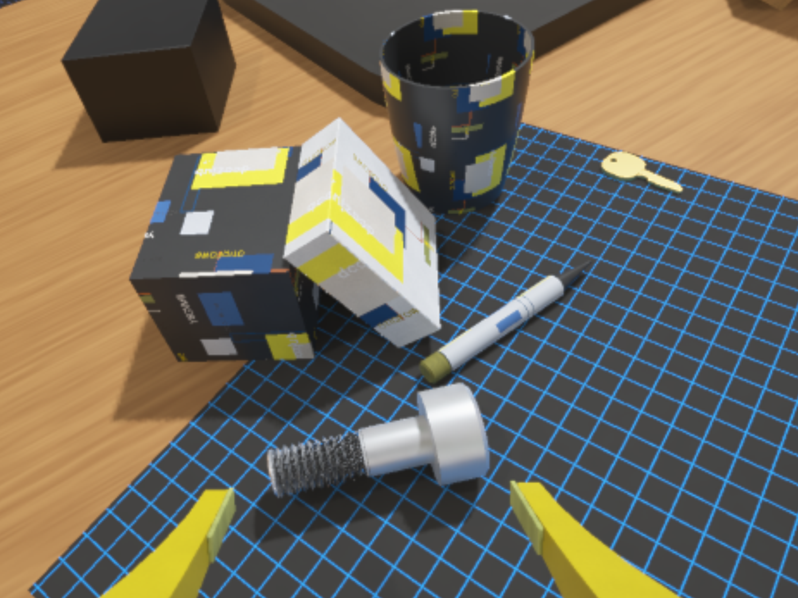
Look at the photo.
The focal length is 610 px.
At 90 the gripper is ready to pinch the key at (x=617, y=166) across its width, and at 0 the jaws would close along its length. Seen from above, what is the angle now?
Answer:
approx. 49 degrees
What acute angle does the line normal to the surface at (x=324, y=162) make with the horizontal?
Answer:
approx. 57 degrees
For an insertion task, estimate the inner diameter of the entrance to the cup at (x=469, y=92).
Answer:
approx. 7.4 cm
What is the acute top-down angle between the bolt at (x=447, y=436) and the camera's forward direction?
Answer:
approx. 81 degrees
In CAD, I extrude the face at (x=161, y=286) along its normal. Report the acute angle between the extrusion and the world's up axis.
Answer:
approx. 89 degrees
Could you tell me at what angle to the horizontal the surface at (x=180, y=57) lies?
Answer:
approx. 90 degrees
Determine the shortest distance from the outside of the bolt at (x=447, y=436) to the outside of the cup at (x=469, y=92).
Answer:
approx. 12.8 cm
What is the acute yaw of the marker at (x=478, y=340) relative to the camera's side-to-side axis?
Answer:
approx. 38 degrees
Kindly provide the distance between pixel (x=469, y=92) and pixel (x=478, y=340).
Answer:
approx. 11.6 cm
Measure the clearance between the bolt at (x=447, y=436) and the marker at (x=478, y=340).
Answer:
approx. 1.7 cm
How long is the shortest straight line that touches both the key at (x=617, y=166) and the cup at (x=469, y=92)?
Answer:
approx. 5.6 cm
